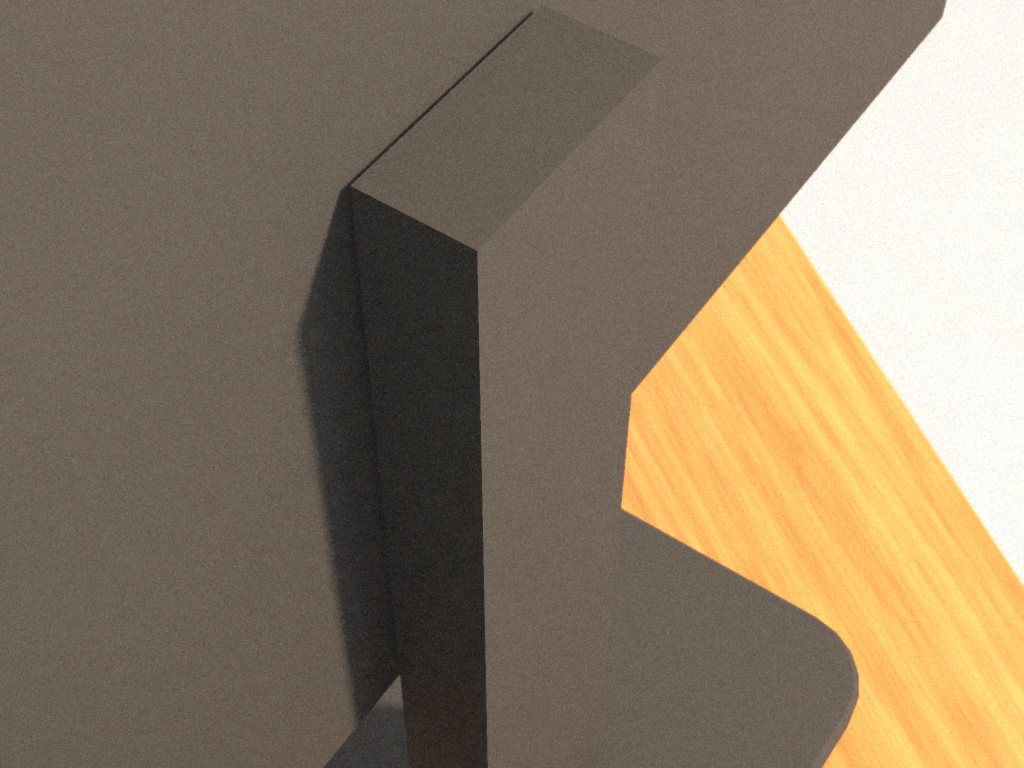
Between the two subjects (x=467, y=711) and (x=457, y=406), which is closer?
(x=457, y=406)

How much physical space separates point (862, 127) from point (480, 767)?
1.60m

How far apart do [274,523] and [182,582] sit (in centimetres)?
2.5

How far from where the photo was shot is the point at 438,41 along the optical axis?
278 mm

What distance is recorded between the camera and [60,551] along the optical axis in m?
0.25

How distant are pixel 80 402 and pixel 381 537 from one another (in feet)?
0.41

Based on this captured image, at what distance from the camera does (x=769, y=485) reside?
57.7 centimetres

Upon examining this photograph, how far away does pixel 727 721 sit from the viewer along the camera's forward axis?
511mm

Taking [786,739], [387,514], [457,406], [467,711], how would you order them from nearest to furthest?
[457,406] < [387,514] < [467,711] < [786,739]

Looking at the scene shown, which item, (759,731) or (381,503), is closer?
(381,503)

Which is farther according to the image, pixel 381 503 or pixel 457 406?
pixel 381 503

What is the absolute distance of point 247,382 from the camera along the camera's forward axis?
0.906 feet

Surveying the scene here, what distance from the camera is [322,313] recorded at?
0.941 ft

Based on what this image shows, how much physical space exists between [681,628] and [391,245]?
0.928ft

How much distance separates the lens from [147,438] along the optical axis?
0.26 metres

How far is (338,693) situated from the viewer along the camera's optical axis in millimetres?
374

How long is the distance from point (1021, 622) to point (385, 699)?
8.07 inches

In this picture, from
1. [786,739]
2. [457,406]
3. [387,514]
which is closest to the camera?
[457,406]

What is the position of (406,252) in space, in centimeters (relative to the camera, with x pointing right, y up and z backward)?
(-1.7, 2.1, -27.5)

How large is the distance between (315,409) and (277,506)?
0.065 ft

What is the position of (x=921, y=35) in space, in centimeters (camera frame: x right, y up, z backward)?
(13.0, 11.1, -54.0)

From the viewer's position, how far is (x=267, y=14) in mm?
234

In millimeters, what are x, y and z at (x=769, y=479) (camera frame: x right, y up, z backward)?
(88, -33, -579)
